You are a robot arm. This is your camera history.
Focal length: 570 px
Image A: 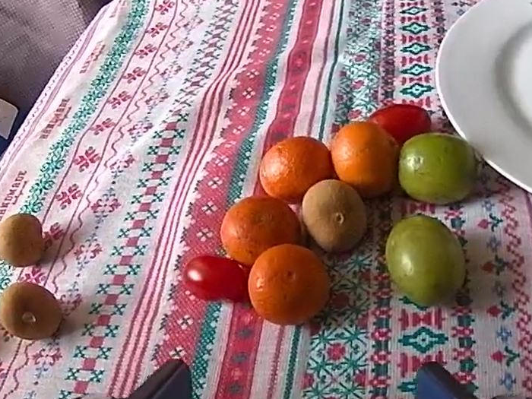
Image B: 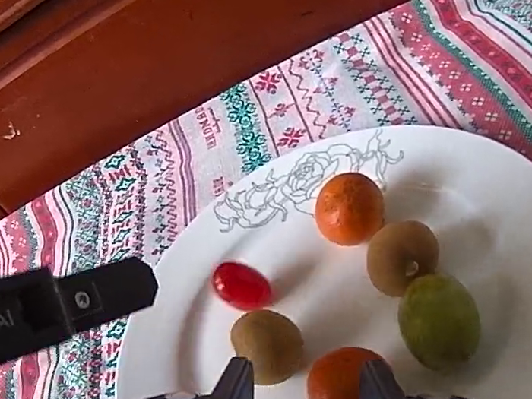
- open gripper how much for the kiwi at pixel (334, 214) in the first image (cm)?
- 2.9 cm
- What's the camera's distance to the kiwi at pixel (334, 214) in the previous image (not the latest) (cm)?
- 22.0 cm
